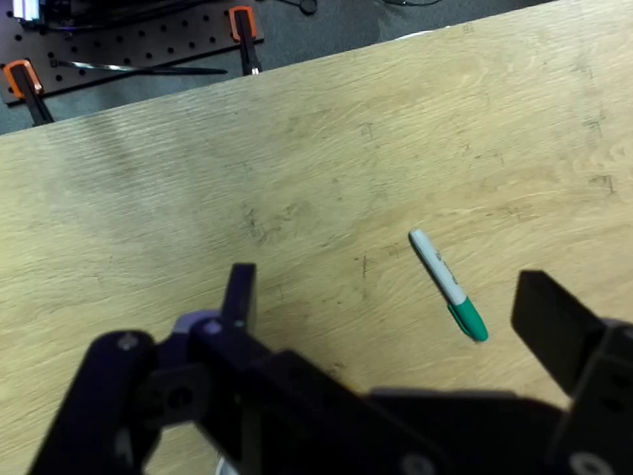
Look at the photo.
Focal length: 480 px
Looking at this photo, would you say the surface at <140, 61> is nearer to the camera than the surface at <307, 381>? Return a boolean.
False
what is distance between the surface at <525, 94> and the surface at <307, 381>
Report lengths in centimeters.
Straight-line distance, the surface at <525, 94> to the surface at <307, 381>: 50.5 centimeters.
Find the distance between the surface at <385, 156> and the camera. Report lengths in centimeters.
The estimated depth of the surface at <385, 156> from the camera is 47.3 centimeters.
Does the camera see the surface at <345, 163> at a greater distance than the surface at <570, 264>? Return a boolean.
False
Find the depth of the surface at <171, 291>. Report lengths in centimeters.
The surface at <171, 291> appears at a camera distance of 42.3 centimeters.
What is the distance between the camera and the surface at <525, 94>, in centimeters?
The surface at <525, 94> appears at a camera distance of 51.3 centimeters.
